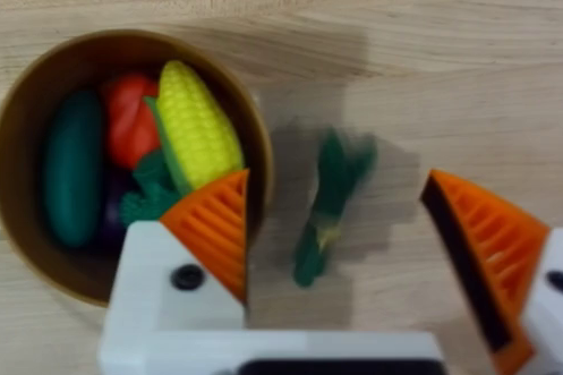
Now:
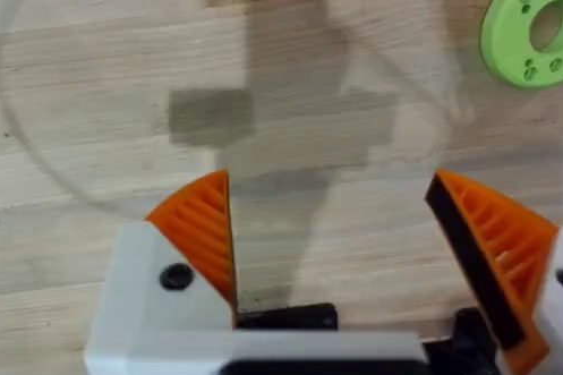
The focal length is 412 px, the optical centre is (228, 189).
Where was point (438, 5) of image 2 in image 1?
out of view
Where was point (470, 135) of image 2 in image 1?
out of view
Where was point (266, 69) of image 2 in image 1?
out of view
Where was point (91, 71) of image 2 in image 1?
out of view
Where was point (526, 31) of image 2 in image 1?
out of view
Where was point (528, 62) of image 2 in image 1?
out of view
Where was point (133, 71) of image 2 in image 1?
out of view
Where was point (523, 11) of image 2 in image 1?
out of view
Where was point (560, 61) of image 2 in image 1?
out of view
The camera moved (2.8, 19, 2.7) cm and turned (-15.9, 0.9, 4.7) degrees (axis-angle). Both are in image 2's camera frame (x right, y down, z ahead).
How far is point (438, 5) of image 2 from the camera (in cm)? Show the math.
Same point in image 1: out of view, so can't triangulate
Depth by eye: about 31.0 cm
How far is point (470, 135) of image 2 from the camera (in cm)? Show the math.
Same point in image 1: out of view, so can't triangulate
Depth by eye: about 34.5 cm
